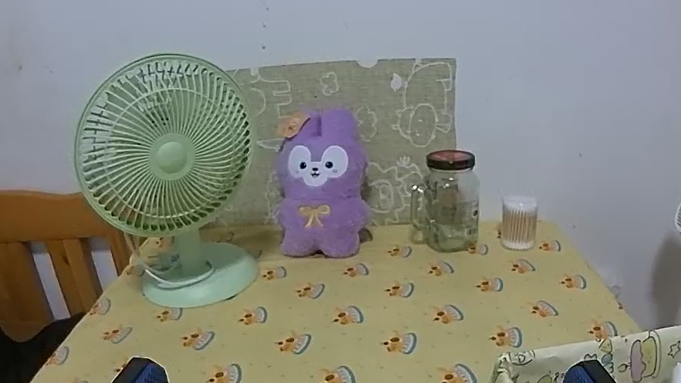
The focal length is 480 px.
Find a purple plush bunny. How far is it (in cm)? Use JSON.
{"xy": [322, 164], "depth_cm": 69.6}
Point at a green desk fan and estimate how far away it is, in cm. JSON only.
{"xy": [164, 136], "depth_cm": 47.6}
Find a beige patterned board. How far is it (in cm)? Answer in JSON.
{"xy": [399, 101], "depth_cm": 74.3}
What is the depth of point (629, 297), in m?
0.879
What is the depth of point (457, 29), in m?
0.698
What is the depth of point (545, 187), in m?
0.792
